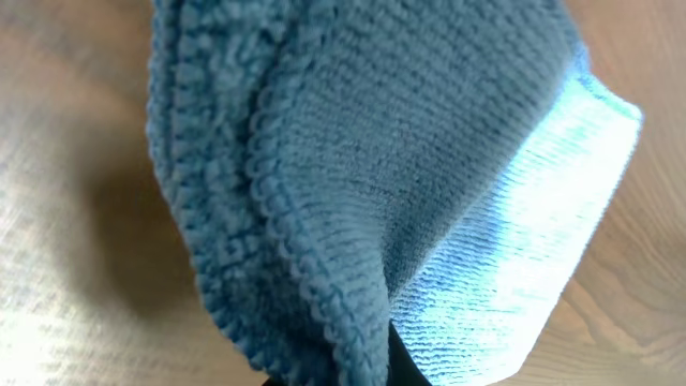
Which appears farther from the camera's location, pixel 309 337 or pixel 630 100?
pixel 630 100

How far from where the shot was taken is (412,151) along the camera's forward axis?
0.356ft

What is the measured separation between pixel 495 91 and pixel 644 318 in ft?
1.143

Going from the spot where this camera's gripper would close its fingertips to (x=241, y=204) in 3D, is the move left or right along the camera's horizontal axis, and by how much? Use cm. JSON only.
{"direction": "left", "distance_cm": 2.1}

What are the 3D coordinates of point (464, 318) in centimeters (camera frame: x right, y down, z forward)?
(5.0, 5.2, 14.5)

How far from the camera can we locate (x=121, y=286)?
0.083 metres

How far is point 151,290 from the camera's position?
0.087 metres

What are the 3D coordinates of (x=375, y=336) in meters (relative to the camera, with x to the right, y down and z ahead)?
(0.006, 0.029, 0.071)

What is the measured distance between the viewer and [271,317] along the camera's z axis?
0.246ft

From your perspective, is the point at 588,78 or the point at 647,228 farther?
the point at 647,228

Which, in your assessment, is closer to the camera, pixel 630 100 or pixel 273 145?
pixel 273 145

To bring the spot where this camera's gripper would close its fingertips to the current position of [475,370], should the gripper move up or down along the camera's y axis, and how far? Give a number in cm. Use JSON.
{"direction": "down", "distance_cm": 4.4}

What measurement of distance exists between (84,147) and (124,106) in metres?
0.012

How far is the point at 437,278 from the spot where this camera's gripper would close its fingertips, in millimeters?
55

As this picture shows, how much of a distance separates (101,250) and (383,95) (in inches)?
3.11

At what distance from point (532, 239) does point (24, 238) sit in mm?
172

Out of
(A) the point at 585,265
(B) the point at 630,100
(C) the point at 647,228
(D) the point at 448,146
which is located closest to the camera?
(D) the point at 448,146

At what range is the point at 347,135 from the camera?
92 millimetres

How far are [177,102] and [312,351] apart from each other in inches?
2.17

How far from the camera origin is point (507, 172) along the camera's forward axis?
0.139m

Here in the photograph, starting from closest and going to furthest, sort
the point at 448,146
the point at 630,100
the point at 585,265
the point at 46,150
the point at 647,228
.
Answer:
the point at 46,150
the point at 448,146
the point at 630,100
the point at 585,265
the point at 647,228

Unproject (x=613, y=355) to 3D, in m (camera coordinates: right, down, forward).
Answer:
(0.244, 0.147, 0.314)

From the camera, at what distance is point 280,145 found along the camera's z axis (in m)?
0.077

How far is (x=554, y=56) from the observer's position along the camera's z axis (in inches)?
5.08

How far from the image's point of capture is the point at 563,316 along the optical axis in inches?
8.90

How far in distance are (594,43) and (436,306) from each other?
0.434 ft

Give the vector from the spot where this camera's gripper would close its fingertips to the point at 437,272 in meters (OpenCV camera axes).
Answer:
(0.037, -0.003, 0.040)
